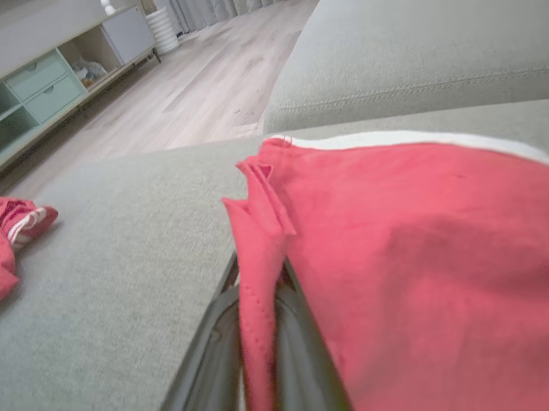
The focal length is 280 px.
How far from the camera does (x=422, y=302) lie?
0.127 metres

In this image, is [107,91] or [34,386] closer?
[34,386]

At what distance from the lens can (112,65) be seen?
230.3 centimetres

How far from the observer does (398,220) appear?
0.503 feet

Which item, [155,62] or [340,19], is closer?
[340,19]

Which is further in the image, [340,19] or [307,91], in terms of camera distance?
[340,19]

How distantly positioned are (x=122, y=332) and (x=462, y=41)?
0.516 metres

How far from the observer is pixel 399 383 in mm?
108

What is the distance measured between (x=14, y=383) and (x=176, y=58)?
293.2cm

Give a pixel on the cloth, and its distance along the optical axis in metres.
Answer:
[432, 240], 0.141 metres

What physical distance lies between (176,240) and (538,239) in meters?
0.220

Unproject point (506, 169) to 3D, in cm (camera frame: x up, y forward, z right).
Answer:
(2.0, 16.8, 13.2)

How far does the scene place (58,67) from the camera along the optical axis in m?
1.806

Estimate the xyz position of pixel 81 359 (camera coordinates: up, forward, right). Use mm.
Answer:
(-102, 169, -128)

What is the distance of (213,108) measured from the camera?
148.6 centimetres

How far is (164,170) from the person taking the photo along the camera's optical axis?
1.118ft

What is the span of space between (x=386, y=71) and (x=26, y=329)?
20.00 inches

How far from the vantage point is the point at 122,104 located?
6.812 feet
